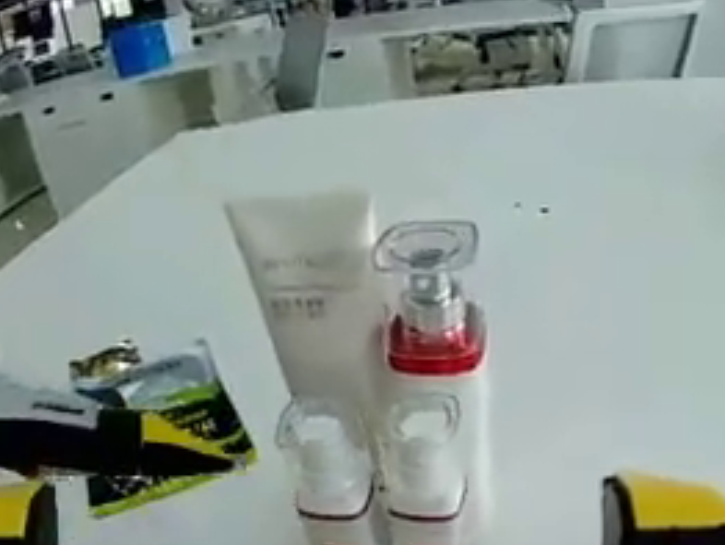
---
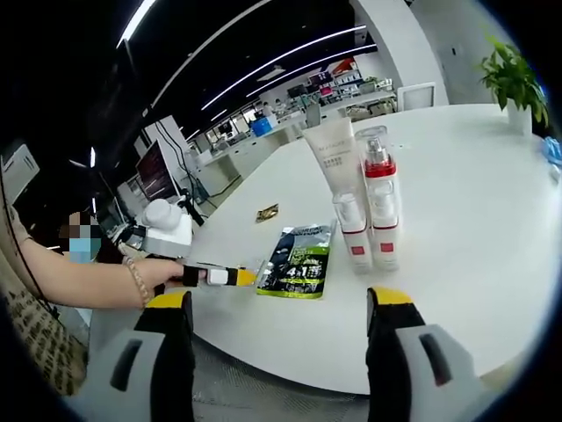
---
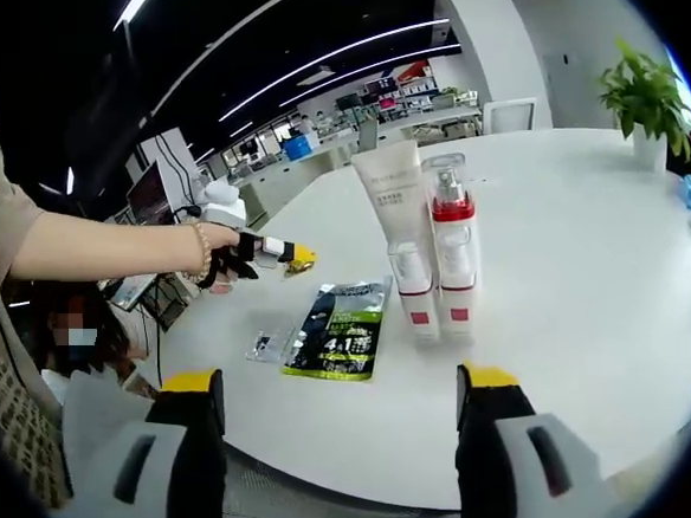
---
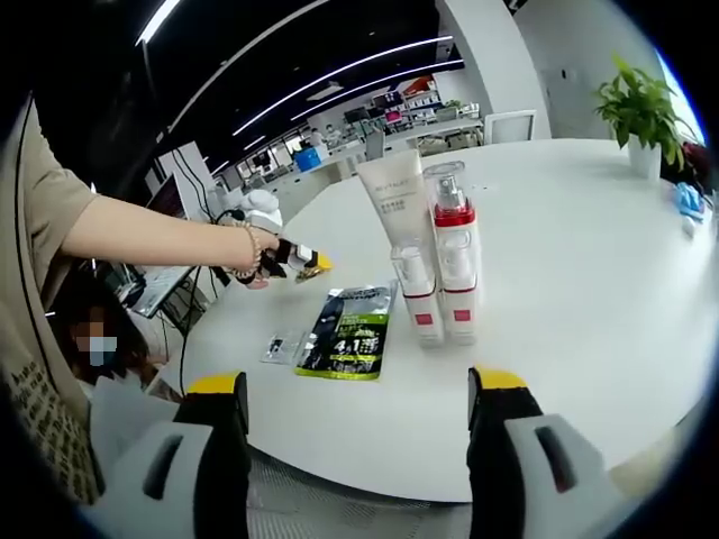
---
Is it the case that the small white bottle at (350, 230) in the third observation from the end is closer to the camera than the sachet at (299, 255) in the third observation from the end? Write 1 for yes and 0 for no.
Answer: 1
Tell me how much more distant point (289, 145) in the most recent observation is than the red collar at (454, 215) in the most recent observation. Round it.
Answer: 185 inches
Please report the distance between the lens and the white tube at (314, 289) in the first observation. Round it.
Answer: 9 inches
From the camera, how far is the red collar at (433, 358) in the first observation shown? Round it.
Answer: 9 inches
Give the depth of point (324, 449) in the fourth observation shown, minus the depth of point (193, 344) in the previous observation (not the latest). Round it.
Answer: -8 inches
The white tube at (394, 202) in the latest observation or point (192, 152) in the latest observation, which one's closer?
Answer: the white tube at (394, 202) in the latest observation
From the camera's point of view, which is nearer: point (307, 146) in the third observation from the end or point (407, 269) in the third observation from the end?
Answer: point (407, 269) in the third observation from the end
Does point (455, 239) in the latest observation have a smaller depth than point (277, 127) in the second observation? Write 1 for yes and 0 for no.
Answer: 1
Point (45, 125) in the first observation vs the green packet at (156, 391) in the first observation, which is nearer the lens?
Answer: the green packet at (156, 391) in the first observation
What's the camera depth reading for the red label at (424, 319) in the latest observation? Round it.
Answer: 8 inches
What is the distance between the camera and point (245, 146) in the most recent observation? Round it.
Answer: 185 inches
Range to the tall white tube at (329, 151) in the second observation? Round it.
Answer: 8 inches
